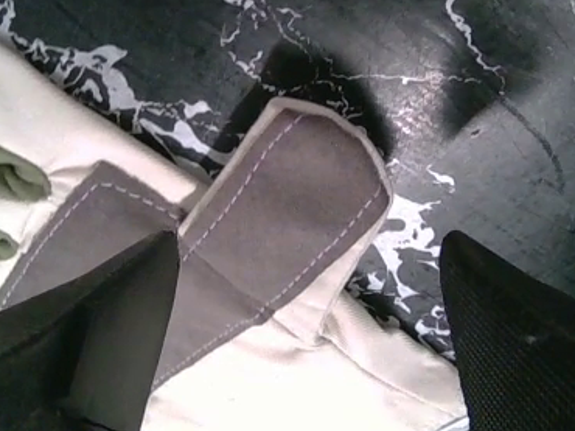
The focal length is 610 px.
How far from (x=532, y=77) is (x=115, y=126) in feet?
0.368

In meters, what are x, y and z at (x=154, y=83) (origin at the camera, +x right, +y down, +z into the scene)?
(-0.035, -0.035, 0.162)

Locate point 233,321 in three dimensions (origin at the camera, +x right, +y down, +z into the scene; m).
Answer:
(-0.018, 0.035, 0.210)

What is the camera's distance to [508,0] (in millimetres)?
130

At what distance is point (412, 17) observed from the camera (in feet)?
0.449

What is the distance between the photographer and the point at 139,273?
0.119m

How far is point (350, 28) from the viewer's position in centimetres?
14.1

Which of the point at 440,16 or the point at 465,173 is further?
the point at 465,173

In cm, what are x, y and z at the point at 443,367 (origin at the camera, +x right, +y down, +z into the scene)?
(5.7, 5.5, 22.3)

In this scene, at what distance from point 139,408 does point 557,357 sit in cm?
8.0

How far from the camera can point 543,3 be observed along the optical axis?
0.129 metres

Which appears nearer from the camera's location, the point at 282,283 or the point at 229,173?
the point at 229,173

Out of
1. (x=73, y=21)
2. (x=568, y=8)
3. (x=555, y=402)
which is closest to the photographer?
(x=555, y=402)

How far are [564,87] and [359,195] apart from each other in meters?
0.057

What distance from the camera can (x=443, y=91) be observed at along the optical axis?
0.149 meters

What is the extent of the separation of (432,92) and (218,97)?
0.056 m

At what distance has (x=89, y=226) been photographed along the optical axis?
0.639ft

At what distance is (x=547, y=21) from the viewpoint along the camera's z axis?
13.1 centimetres

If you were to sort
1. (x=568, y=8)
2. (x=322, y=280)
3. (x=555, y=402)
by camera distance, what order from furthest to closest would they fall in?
(x=322, y=280)
(x=568, y=8)
(x=555, y=402)

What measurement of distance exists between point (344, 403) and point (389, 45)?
0.151 meters

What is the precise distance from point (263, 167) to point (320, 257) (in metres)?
0.034

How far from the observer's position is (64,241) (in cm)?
20.0

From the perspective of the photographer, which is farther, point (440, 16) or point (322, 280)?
point (322, 280)
